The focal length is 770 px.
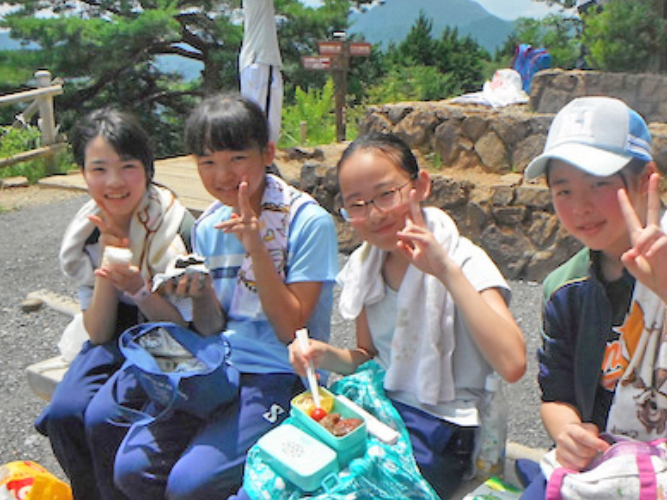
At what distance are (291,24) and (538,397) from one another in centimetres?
1209

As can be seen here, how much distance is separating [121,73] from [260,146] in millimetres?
14491

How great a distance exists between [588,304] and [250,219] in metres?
0.89

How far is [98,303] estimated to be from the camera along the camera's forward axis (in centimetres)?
235

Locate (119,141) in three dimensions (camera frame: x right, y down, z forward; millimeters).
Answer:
(-617, -314, 2295)

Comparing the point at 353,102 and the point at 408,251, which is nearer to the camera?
the point at 408,251

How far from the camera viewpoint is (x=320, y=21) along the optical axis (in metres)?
14.2

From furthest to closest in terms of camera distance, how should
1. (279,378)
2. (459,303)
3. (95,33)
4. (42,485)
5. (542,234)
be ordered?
(95,33) > (542,234) > (42,485) > (279,378) > (459,303)

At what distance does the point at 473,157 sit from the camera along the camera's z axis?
5.74 m

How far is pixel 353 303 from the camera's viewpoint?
1972mm

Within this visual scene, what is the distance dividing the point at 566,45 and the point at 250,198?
16.4 feet

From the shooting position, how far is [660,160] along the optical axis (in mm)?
4658

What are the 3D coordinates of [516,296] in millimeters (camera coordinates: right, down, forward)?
(1167, 297, 4859)

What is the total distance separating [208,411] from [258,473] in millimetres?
336

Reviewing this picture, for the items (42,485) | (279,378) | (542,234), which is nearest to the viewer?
(279,378)

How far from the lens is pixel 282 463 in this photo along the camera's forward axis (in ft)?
5.70

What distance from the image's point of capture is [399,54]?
1433 centimetres

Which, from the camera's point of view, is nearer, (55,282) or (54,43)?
(55,282)

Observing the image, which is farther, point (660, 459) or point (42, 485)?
point (42, 485)

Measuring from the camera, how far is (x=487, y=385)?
6.06 feet

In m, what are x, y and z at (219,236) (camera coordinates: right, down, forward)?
(-0.33, -0.04, 2.26)

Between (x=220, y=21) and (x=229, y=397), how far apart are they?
1395cm

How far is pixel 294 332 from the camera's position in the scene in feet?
6.95
